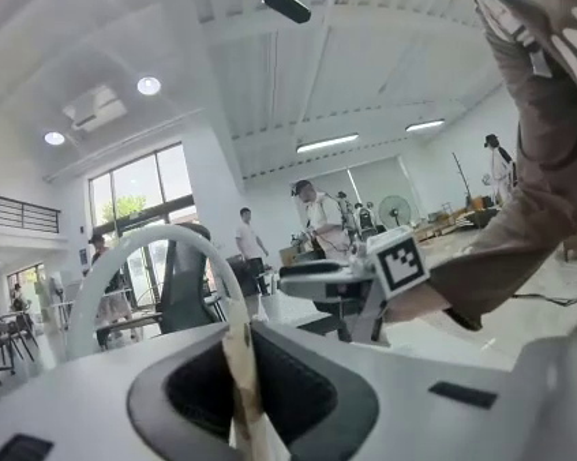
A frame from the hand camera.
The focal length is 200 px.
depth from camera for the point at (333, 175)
528.7 cm.
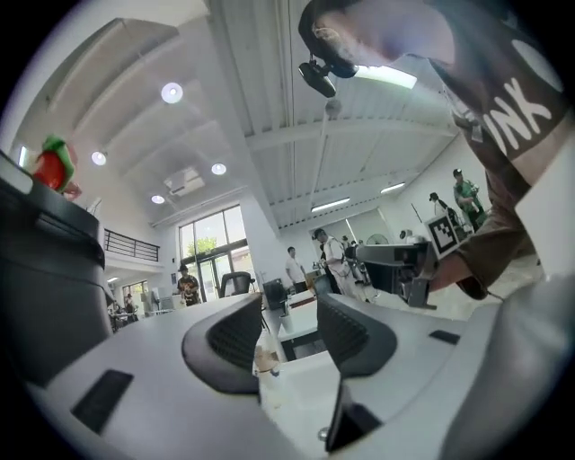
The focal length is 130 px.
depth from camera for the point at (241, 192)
554.7 cm.
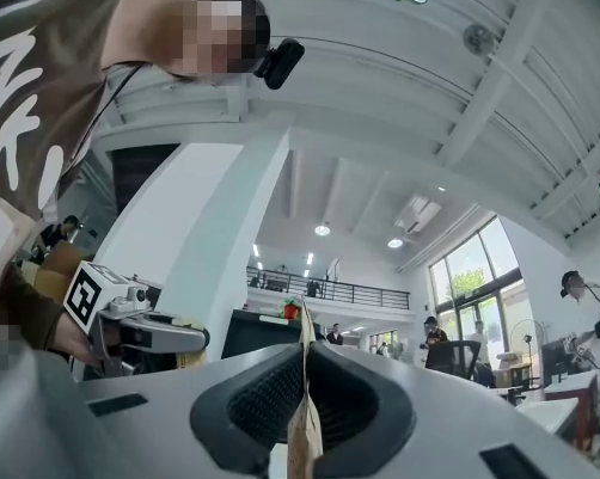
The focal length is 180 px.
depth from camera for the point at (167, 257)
150.4 cm.
